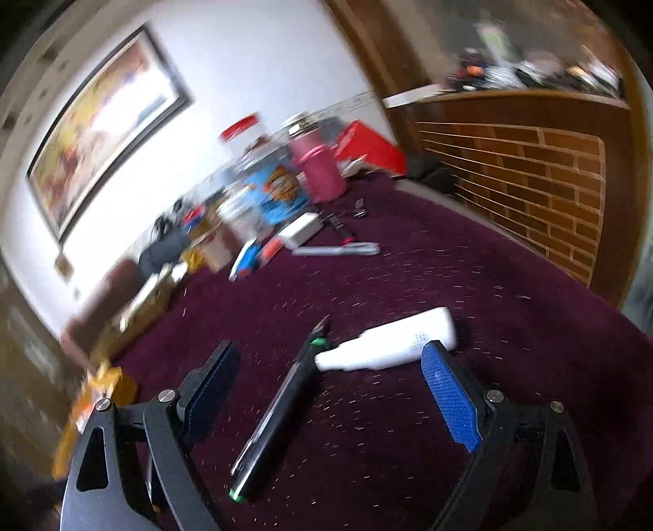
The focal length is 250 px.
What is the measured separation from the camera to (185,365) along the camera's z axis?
281 millimetres

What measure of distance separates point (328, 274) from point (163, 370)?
11.16 inches

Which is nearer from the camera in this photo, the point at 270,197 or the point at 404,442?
the point at 404,442

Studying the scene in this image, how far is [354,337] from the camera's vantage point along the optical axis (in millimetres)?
201

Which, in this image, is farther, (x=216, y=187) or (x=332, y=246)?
(x=216, y=187)

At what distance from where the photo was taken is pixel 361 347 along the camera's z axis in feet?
0.54

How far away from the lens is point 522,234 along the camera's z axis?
70.1 centimetres

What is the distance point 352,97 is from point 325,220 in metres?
1.58

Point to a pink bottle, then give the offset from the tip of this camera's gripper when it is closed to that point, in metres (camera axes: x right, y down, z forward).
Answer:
(320, 172), offset (-0.016, -0.227, 0.304)

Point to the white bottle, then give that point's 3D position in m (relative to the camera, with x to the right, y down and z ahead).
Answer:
[391,343], at (0.040, 0.042, 0.150)

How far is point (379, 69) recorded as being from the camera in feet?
3.62

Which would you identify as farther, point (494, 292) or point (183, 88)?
point (183, 88)

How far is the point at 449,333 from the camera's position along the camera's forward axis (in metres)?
0.13

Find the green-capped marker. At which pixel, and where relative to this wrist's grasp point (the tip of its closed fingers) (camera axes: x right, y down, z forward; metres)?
(277, 416), offset (-0.037, 0.064, 0.029)

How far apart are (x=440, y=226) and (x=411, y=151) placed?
1.33 metres

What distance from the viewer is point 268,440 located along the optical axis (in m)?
0.14

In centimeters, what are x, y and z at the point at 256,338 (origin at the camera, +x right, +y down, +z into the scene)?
(-7.7, 6.7, 25.8)

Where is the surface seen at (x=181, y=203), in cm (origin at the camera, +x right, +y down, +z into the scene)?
(-101.7, -50.5, 146.9)

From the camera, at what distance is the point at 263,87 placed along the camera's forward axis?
1293 millimetres

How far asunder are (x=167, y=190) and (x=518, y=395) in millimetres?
2002
